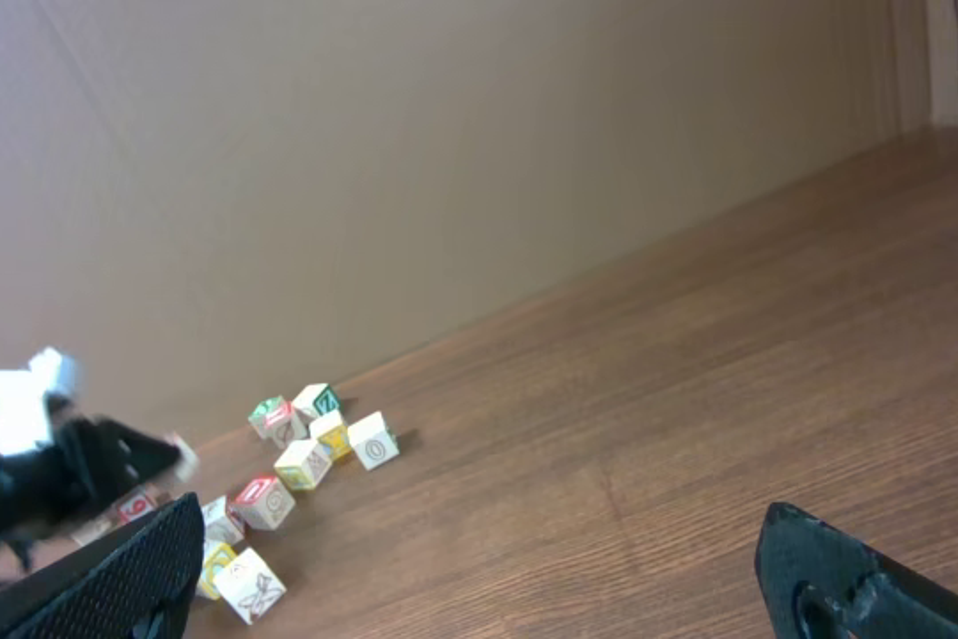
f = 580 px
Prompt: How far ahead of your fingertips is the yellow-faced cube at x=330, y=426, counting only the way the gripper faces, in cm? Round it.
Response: About 34cm, forward only.

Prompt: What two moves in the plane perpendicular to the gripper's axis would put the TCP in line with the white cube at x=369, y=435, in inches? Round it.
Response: The gripper should go 4in left and 8in down.

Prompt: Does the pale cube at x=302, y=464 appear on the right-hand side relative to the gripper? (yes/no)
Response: no

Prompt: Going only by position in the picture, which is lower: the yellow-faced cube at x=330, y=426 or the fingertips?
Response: The fingertips are lower in the picture.

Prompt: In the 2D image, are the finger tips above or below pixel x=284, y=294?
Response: In the 2D image, the finger tips are below pixel x=284, y=294.

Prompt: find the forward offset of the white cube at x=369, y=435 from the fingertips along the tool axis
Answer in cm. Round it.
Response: Around 31cm to go.

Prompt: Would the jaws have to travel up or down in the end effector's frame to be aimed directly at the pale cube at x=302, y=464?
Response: Go down.

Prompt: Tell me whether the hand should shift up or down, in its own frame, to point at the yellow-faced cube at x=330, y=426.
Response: Go down.

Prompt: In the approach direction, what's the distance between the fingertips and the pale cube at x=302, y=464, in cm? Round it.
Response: I'd say 31cm.

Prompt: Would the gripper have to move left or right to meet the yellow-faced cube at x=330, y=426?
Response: The yellow-faced cube at x=330, y=426? left.

